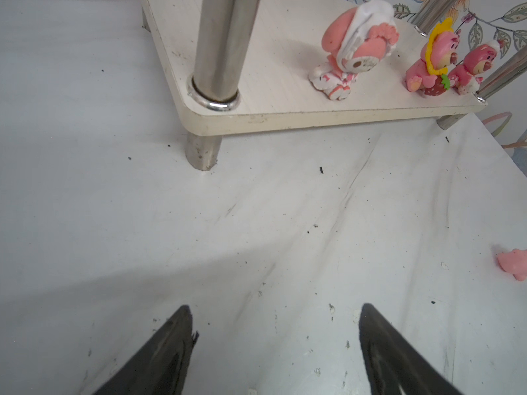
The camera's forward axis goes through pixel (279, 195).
vector from the fingertips to the white-pink figurine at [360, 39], camera axes (x right, y down, z forward), in mm? (52, -139, 42)
hey, could you tell me where the pale pink plastic pig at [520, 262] is compared to the gripper's fingertips? i'd like x, y, z in mm, with the camera's axes being x right, y down, z forward. (298, 30, 176)
